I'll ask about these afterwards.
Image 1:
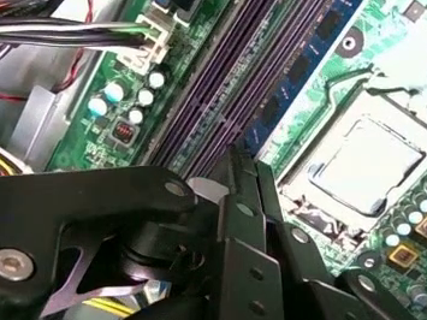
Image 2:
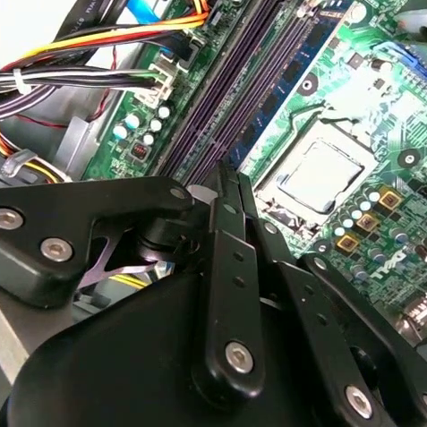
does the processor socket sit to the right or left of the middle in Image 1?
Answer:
Right
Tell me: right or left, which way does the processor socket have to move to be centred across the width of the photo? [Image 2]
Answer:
Left
